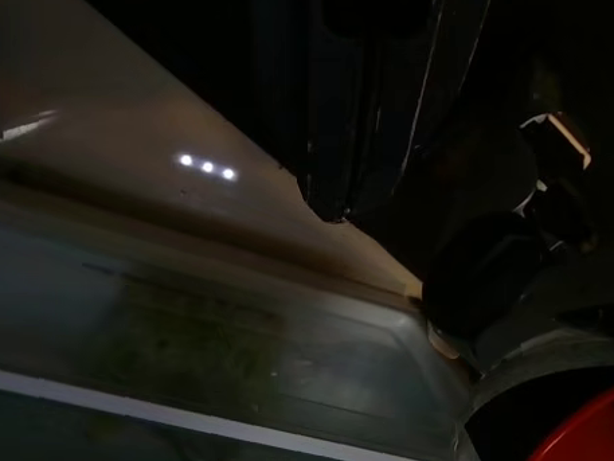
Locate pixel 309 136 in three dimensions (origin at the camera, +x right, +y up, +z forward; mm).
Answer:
(0, 14, 82)

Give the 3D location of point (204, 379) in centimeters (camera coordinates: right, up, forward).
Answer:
(-8.4, -12.4, 42.7)

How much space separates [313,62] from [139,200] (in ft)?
1.979

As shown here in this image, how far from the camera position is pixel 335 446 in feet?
1.244

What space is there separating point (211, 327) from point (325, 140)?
0.442 meters

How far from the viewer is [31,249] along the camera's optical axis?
49.8 centimetres

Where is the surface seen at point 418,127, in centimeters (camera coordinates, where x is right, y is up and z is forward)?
(1.6, 1.5, 8.0)

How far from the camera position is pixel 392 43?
68 mm

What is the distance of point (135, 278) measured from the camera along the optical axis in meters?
0.526

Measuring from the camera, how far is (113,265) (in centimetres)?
53.2

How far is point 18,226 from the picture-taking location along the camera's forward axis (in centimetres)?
52.2

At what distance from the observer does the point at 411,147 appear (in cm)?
8.3

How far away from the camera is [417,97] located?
0.075 meters

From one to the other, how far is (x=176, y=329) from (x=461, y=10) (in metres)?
0.449

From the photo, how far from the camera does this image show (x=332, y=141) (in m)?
0.082

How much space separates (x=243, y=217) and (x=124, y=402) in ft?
1.120
